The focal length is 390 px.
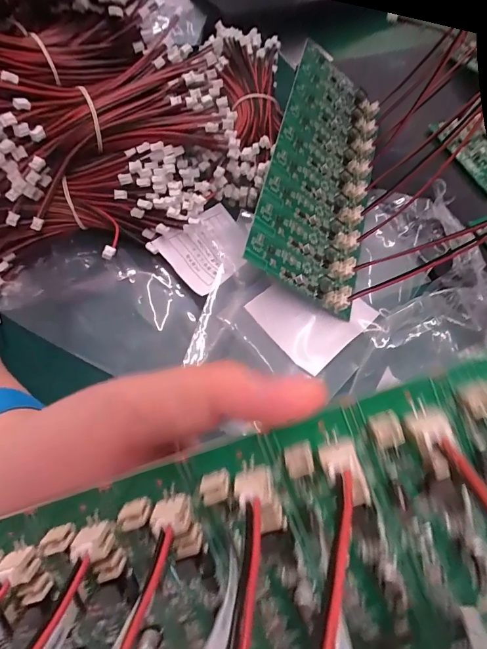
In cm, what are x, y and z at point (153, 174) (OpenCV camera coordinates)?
(-5.4, -9.2, 23.7)

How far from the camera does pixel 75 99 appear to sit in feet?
0.760

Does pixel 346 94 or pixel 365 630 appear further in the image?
pixel 346 94

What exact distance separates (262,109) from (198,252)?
0.123 meters

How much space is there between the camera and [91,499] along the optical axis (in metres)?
0.104

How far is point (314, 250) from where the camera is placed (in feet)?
0.785

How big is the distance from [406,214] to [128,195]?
7.06 inches

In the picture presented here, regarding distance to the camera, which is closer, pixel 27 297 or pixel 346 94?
pixel 27 297

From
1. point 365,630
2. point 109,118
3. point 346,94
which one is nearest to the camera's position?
point 365,630

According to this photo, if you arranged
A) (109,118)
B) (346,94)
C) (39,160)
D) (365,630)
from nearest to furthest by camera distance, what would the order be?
(365,630) < (39,160) < (109,118) < (346,94)

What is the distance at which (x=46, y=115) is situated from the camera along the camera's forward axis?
0.709 ft

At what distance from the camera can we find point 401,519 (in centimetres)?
10.0

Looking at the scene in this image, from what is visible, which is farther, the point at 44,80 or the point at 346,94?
the point at 346,94

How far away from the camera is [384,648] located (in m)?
0.103

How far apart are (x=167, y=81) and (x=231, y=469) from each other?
0.240 m

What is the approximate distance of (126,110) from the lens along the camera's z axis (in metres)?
0.240

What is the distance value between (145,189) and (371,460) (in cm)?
20.4

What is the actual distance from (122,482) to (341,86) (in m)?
0.310

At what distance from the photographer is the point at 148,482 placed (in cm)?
10.2

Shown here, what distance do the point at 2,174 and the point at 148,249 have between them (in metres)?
0.086

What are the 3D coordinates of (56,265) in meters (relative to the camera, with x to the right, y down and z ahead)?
(-0.127, -0.040, 0.265)

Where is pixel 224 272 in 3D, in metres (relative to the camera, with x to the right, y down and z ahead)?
(-0.012, -0.033, 0.246)

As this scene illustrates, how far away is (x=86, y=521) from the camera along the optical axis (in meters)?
0.104
